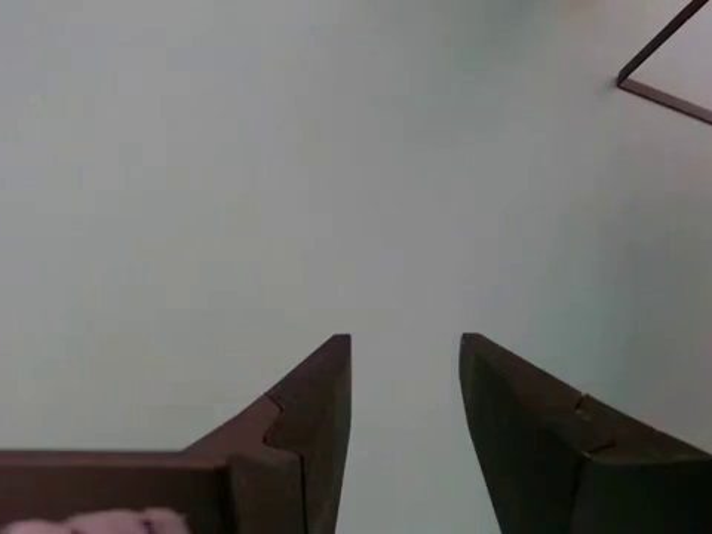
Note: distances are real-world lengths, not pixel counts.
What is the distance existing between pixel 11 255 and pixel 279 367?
0.128 m

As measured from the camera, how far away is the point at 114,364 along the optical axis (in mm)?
204

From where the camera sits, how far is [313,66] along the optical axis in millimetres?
282

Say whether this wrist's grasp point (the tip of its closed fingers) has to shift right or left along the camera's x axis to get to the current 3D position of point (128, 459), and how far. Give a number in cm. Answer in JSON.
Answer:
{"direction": "left", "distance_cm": 2.8}

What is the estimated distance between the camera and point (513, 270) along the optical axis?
10.36 inches

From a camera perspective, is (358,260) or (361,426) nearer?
(361,426)

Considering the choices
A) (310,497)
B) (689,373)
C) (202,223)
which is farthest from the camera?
(689,373)

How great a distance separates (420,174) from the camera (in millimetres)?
272

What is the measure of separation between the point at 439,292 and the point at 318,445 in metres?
0.191

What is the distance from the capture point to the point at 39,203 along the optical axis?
0.726 feet

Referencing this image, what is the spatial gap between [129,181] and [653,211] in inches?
11.99

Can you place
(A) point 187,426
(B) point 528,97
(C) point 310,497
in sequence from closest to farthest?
(C) point 310,497, (A) point 187,426, (B) point 528,97

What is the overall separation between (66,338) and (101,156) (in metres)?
0.091

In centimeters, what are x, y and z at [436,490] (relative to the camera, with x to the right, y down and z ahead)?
(3.6, 10.0, 21.4)

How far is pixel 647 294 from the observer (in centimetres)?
27.6

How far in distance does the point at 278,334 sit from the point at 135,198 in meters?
0.096

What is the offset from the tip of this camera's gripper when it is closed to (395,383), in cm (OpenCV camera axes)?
(0.8, 3.6, 11.8)

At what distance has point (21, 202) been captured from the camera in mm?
220

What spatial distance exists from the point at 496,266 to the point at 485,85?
124mm

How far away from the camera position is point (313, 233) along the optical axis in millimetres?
246

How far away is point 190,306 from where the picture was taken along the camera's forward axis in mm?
220

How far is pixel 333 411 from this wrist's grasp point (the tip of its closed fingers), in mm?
37

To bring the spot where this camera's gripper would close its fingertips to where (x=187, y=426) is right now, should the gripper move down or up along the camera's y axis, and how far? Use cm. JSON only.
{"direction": "down", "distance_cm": 4.8}

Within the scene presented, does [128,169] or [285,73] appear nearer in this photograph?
[128,169]

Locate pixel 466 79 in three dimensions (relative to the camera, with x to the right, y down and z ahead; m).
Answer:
(0.070, -0.119, 0.304)

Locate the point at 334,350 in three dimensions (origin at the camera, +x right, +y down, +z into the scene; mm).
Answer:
(-4, 16, 94)
